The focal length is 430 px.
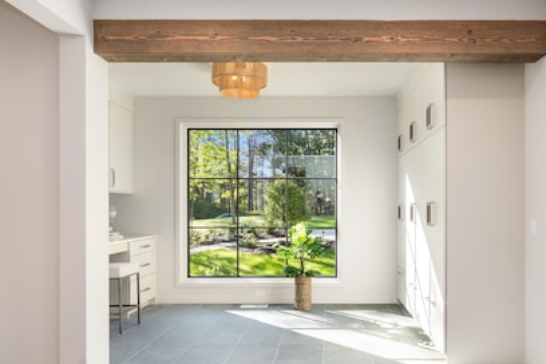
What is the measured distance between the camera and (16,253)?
3285mm

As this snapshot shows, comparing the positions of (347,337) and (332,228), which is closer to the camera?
(347,337)

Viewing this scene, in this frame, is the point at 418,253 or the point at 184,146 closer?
the point at 418,253

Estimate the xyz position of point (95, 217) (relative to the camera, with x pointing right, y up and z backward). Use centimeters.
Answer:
(-125, -26, -327)

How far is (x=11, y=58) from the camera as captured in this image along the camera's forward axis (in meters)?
3.37

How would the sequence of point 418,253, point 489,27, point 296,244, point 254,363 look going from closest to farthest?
point 489,27 → point 254,363 → point 418,253 → point 296,244

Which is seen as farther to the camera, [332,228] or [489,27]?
[332,228]

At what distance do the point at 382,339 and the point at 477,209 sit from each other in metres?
1.65

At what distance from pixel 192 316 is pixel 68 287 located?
2310 mm

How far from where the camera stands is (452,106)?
328 cm

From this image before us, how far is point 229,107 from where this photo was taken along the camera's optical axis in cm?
602

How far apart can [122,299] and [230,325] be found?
4.50 feet

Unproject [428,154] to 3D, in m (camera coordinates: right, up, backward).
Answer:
(1.48, 0.26, -3.92)

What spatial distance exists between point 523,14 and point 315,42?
153 centimetres

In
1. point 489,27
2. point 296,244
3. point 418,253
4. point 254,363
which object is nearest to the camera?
point 489,27

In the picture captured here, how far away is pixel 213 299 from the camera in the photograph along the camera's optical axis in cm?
584

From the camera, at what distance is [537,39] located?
9.61 feet

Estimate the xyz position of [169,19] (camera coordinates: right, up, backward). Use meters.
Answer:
(-0.72, 1.15, -3.28)

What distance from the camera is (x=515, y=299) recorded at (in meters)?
3.12

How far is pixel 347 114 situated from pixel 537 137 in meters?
3.01

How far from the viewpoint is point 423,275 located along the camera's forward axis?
4.09m

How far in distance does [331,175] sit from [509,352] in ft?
11.2

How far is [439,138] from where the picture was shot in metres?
3.52
